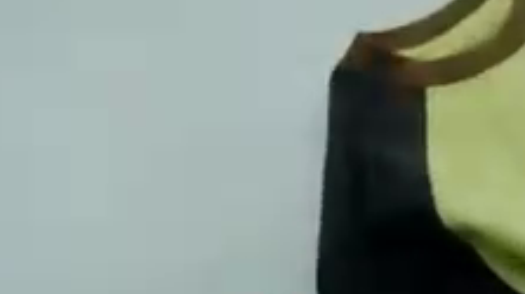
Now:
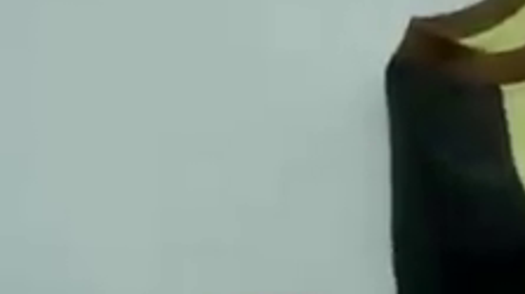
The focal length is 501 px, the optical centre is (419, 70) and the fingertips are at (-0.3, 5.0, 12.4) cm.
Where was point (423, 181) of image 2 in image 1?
[350, 172]
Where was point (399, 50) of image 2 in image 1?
[343, 59]
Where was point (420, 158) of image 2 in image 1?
[349, 152]
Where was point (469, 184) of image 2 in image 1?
[387, 172]
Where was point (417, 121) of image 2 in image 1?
[351, 119]
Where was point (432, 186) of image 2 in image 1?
[356, 176]
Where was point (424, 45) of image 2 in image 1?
[365, 55]
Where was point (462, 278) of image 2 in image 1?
[380, 257]
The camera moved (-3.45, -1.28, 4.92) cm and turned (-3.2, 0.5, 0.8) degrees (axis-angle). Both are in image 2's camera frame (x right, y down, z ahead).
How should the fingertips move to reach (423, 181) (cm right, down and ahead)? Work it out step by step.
In image 1: (350, 172)
Lens distortion: small
With the camera's turn undone = (350, 172) rotated by (3.2, -0.5, -0.8) degrees = (347, 144)
Parallax in x = 347 - 423 = -76 px
Pixels from centre = 347 - 419 = -72 px
Depth = (focal length * move right - pixels from centre * move ahead) / parallax = (501 * (-3.45) - (-72) * 4.92) / (-76) = (-1728.45 - (-354.24)) / (-76) = -1374.21 / (-76) = 18.1 cm
Right of the camera = (x - centre x) * depth / focal length = (423 - 419) * 18.1 / 501 = 0.1 cm
Down from the camera = (y - centre y) * depth / focal length = (181 - 70) * 18.1 / 501 = 4.0 cm
Offset = (right, down, depth) - fingertips = (0.1, 4.0, 18.1) - (-0.3, 5.0, 12.4) = (0.4, -1.0, 5.7) cm
Between the fingers? no
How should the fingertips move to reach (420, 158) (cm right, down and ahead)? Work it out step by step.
In image 1: (349, 152)
Lens distortion: small
With the camera's turn undone = (349, 152) rotated by (3.2, -0.5, -0.8) degrees = (346, 125)
Parallax in x = 346 - 420 = -74 px
Pixels from centre = 346 - 419 = -73 px
Depth = (focal length * move right - pixels from centre * move ahead) / parallax = (501 * (-3.45) - (-73) * 4.92) / (-74) = (-1728.45 - (-359.16)) / (-74) = -1369.29 / (-74) = 18.5 cm
Right of the camera = (x - centre x) * depth / focal length = (420 - 419) * 18.5 / 501 = 0.0 cm
Down from the camera = (y - centre y) * depth / focal length = (158 - 70) * 18.5 / 501 = 3.2 cm
Offset = (right, down, depth) - fingertips = (0.0, 3.2, 18.5) - (-0.3, 5.0, 12.4) = (0.3, -1.8, 6.1) cm
Between the fingers? no
